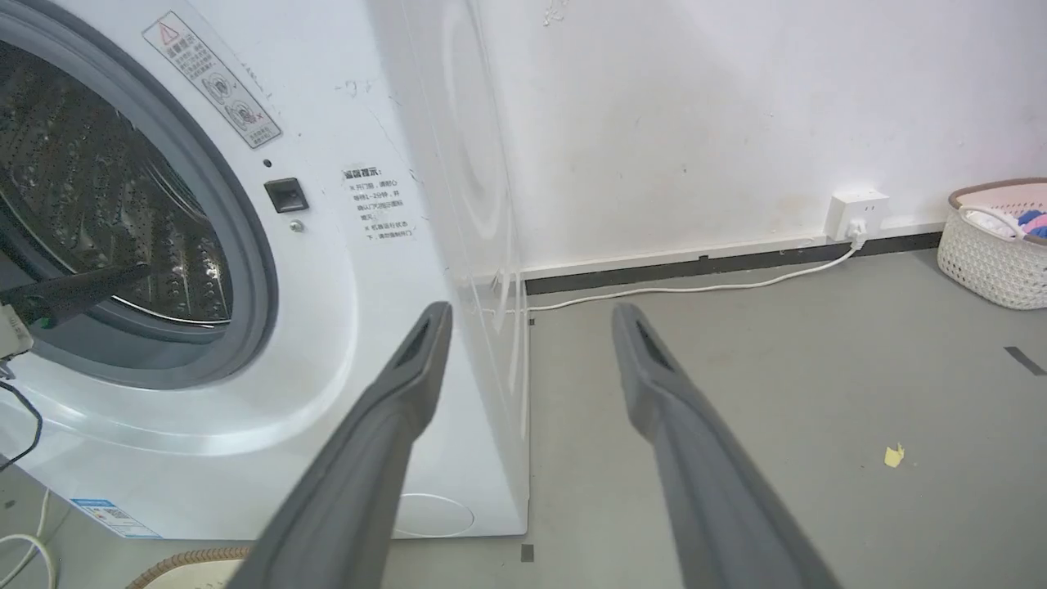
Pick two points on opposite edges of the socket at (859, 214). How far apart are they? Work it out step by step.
Real span ≈ 11.7 cm
Edges: (827, 218), (888, 211)
Span in the image = sqrt((888 - 827)^2 + (218 - 211)^2) = 61 px
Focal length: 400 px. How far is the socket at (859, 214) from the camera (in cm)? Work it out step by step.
Depth = focal length * real span / span in the image = 400 * 11.7 / 61 = 76.7 cm
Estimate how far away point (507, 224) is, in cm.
66.4
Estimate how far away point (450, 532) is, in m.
0.50
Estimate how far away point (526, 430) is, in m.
0.60
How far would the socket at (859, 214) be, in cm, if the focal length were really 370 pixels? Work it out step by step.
Depth = focal length * real span / span in the image = 370 * 11.7 / 61 = 71.0 cm
